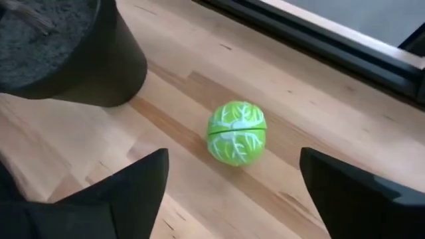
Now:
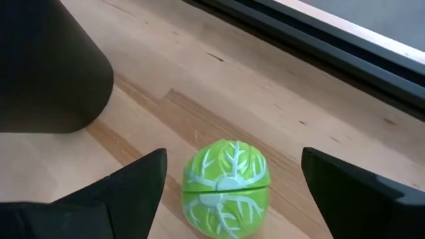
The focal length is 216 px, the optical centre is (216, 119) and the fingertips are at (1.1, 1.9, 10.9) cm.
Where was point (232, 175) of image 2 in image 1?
[241, 120]
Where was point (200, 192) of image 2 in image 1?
[220, 132]
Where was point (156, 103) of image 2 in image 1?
[181, 81]
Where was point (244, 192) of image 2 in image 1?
[249, 130]
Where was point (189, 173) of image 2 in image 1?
[213, 121]
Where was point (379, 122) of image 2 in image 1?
[343, 89]
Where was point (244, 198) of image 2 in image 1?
[249, 134]
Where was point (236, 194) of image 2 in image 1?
[244, 131]
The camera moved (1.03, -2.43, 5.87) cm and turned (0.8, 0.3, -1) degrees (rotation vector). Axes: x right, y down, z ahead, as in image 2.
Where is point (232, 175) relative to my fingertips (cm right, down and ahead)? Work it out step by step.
Match in image 1: (241, 120)
Lens distortion: small
Corrected for the turn = (241, 120) rotated by (-0.8, -0.3, 1) degrees = (240, 123)
Shift in y = 123 - 175 = -52 px
Pixels from centre = 123 - 119 = 4 px
Depth = (focal length × move down - pixels from centre × move ahead) / shift = (216 × (-2.43) - 4 × 5.87) / (-52) = (-524.88 - 23.48) / (-52) = -548.36 / (-52) = 10.5 cm
Right of the camera = (x - centre x) × depth / focal length = (232 - 216) × 10.5 / 216 = 0.8 cm
Down from the camera = (y - centre y) × depth / focal length = (175 - 119) × 10.5 / 216 = 2.7 cm
Offset = (right, down, depth) - fingertips = (0.8, 2.7, 10.5) - (1.1, 1.9, 10.9) = (-0.3, 0.8, -0.4) cm
Between the fingers? yes
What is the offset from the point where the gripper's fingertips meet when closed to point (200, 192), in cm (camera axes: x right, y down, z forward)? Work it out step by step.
Match in image 1: (220, 132)
Lens distortion: small
Corrected for the turn = (220, 132) rotated by (-0.8, -0.3, 1) degrees = (219, 135)
Shift in y = 135 - 192 = -57 px
Pixels from centre = 135 - 119 = 16 px
Depth = (focal length × move down - pixels from centre × move ahead) / shift = (216 × (-2.43) - 16 × 5.87) / (-57) = (-524.88 - 93.92) / (-57) = -618.8 / (-57) = 10.9 cm
Right of the camera = (x - centre x) × depth / focal length = (200 - 216) × 10.9 / 216 = -0.8 cm
Down from the camera = (y - centre y) × depth / focal length = (192 - 119) × 10.9 / 216 = 3.7 cm
Offset = (right, down, depth) - fingertips = (-0.8, 3.7, 10.9) - (1.1, 1.9, 10.9) = (-1.9, 1.8, 0.0) cm
Between the fingers? maybe
